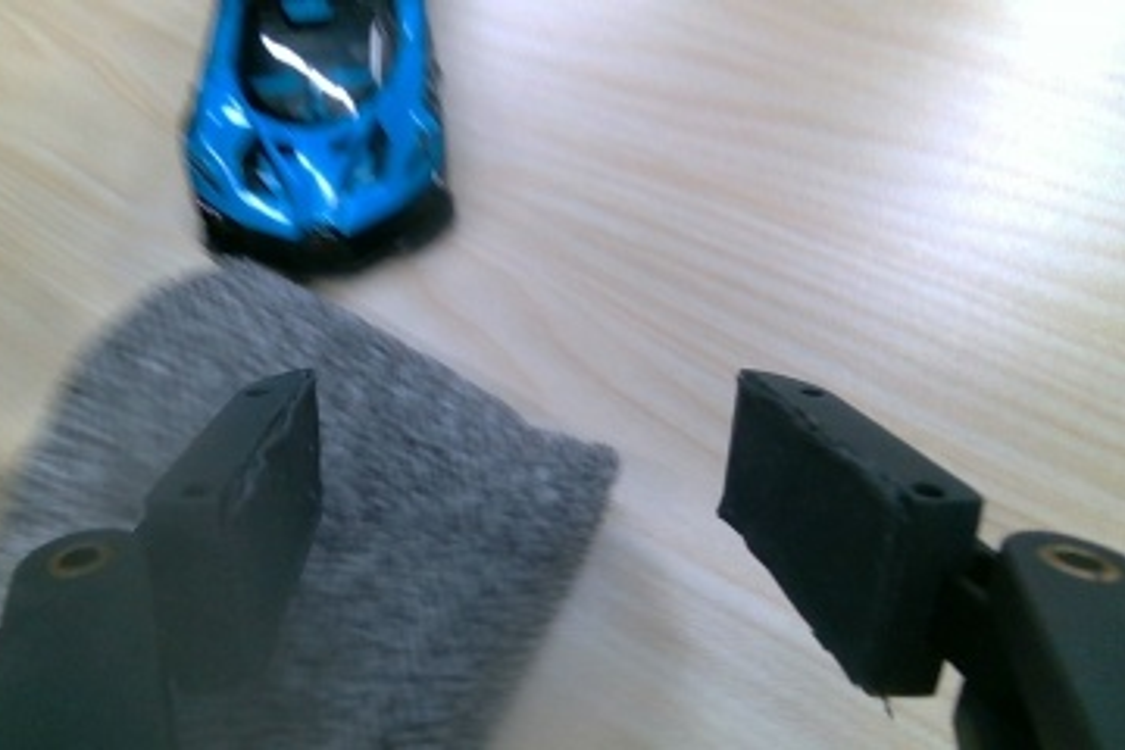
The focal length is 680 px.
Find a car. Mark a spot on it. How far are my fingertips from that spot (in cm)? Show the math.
Where the fingertips would meet: at (518, 414), depth ≈ 11.2 cm
Car: at (320, 129), depth ≈ 16.8 cm
Ahead = object depth − fingertip depth = 16.8 − 11.2 = 5.6 cm
Right of the fingertips ≈ -4.4 cm
Down from the fingertips ≈ -6.7 cm
Distance = √(ahead² + right² + down²) = √(5.6² + (-4.4)² + (-6.7)²) = 9.8 cm
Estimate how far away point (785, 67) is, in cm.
21.0
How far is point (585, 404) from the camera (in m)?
0.152
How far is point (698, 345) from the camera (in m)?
0.159
